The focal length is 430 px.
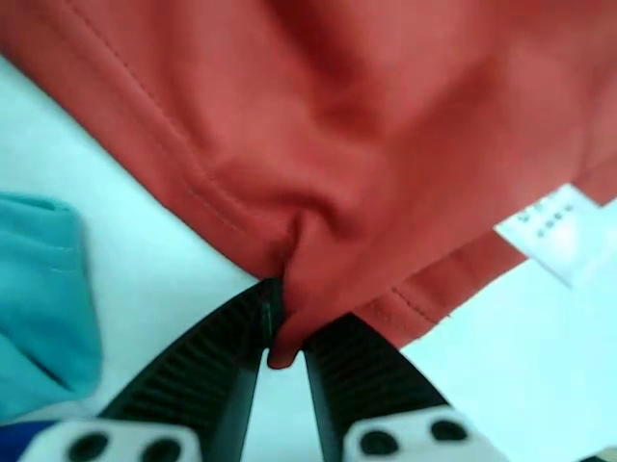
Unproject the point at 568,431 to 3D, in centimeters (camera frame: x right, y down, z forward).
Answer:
(7.9, 6.2, 13.3)

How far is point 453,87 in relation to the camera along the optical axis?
0.361 feet

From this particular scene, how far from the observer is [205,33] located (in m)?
0.10

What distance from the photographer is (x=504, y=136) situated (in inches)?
4.36

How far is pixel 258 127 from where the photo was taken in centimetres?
11.0

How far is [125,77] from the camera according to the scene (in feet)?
0.35

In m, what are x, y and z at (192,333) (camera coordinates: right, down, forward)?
(-0.027, 0.024, 0.101)

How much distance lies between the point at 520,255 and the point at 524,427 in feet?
0.19

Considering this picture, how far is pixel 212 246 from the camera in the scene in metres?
0.12

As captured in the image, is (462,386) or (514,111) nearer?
(514,111)

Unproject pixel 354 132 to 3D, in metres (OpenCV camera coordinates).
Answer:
(0.012, -0.026, 0.113)

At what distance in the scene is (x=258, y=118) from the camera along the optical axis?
0.11 metres

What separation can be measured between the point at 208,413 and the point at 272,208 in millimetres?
54

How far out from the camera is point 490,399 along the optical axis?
0.13 metres

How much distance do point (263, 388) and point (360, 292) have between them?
4.5 centimetres

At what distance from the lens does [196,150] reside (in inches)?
4.36

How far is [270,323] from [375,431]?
0.05 metres

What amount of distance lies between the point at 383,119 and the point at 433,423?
0.07m

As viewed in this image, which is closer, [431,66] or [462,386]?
[431,66]
